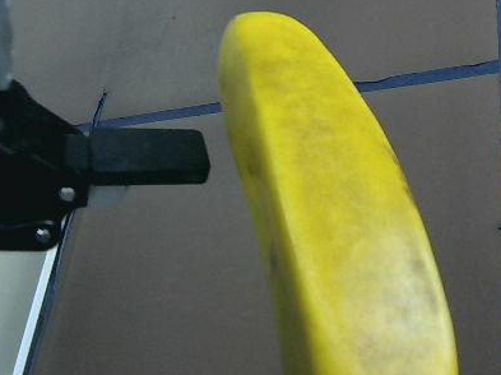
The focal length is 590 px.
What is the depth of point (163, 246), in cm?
48.5
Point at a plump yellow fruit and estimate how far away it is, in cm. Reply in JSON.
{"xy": [356, 288], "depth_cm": 11.8}
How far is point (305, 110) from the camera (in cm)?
14.8
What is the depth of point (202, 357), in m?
0.426
